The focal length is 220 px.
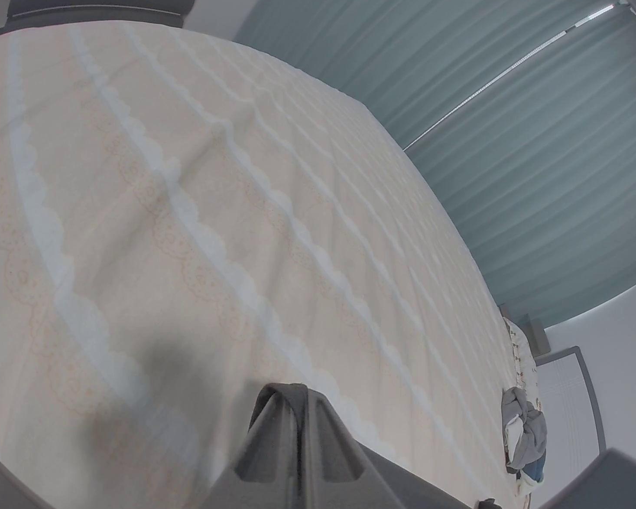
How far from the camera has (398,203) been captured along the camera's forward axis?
43.4 centimetres

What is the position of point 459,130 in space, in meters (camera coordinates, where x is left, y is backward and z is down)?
(-0.847, -1.156, -0.752)

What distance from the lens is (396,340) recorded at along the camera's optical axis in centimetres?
20.8

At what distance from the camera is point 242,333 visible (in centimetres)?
11.1

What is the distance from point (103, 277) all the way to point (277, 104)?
33.0 centimetres

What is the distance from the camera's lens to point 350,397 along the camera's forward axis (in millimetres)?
137

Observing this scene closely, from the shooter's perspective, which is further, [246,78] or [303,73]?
[303,73]

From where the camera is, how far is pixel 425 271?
1.182ft

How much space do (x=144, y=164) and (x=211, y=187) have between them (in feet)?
0.15

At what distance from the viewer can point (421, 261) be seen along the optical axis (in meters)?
0.37

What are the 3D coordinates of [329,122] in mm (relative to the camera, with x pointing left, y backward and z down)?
(-25, -416, -260)

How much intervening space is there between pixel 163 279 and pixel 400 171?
0.69m

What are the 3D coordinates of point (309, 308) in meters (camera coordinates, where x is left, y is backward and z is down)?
(0.005, -0.152, 0.037)

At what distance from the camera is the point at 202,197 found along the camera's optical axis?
0.440ft

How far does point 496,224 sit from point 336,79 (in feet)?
4.59

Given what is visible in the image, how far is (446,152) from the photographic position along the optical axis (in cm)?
124.4

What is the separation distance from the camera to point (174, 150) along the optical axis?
0.441ft

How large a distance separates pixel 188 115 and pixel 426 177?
149.2cm

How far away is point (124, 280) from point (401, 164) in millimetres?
858

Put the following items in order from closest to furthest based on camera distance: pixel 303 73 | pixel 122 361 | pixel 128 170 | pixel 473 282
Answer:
1. pixel 122 361
2. pixel 128 170
3. pixel 303 73
4. pixel 473 282

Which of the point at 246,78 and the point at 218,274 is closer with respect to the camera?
the point at 218,274

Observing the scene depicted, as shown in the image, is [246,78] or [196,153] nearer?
[196,153]

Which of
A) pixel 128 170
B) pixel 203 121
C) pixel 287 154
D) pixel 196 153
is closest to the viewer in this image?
pixel 128 170
